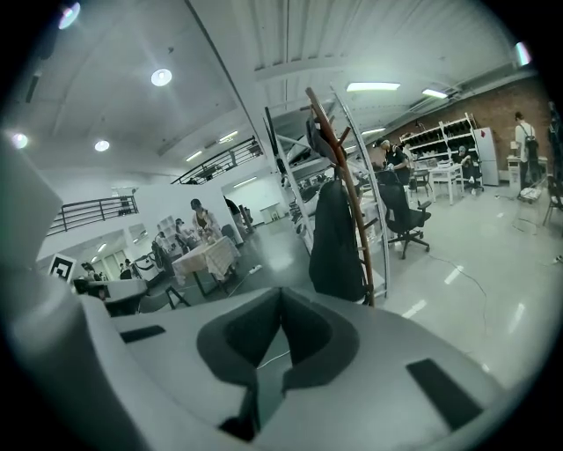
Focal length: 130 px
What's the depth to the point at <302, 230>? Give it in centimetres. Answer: Maybe 105.6 cm.
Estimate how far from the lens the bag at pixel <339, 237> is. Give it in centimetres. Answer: It's 45.3 cm away.
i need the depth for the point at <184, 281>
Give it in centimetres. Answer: Roughly 167.4 cm from the viewpoint.
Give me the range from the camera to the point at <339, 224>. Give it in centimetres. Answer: It's 44.9 cm away.
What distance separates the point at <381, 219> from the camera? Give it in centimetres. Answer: Looks like 88.8 cm.
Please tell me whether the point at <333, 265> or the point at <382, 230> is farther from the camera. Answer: the point at <382, 230>
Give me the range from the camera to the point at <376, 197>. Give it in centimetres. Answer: That's 85.5 cm.
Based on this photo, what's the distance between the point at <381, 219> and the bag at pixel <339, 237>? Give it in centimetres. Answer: Somewhere around 72.7 cm.
